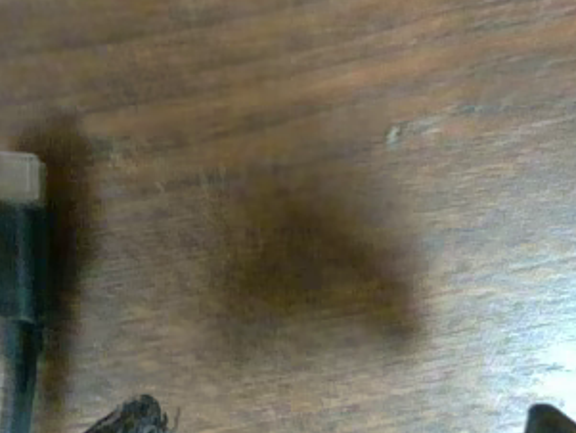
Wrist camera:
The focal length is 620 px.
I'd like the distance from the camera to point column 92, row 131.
0.105 m, roughly.
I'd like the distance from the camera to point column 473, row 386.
0.117 m, roughly.
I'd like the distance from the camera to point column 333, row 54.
0.103 m, roughly.
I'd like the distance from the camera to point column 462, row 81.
0.105 m, roughly.
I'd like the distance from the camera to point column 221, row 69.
0.103 m, roughly.
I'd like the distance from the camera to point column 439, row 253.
0.111 m, roughly.
